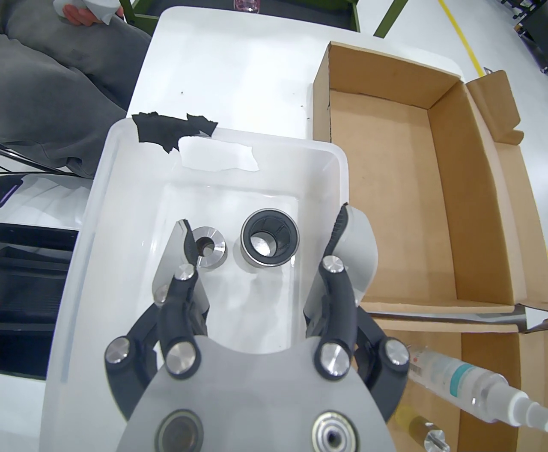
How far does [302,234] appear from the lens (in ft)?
0.81

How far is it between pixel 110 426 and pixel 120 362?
8.81 inches

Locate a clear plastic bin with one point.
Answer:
(99, 179)

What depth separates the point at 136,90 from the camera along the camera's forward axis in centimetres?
28.3

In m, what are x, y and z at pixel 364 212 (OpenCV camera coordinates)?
(0.129, -0.009, 0.270)

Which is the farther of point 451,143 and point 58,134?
point 58,134

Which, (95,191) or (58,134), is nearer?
(95,191)

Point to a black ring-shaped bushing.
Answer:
(268, 244)

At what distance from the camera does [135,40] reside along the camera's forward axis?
0.43m

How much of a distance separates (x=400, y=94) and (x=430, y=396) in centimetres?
42.1

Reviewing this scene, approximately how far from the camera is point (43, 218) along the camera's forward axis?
0.43 m

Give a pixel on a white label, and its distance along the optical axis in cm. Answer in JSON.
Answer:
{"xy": [219, 156], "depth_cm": 19.6}

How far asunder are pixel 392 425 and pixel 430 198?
0.29 metres

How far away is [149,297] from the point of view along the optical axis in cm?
21.8

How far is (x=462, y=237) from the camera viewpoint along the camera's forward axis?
258mm

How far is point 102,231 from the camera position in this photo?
0.15 meters

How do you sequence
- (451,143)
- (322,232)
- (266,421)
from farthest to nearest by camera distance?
(451,143) → (322,232) → (266,421)

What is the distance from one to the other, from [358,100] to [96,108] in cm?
46.0

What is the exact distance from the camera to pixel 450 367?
17.2 cm

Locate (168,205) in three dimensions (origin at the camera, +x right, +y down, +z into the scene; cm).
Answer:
(-12.0, -1.6, 24.6)
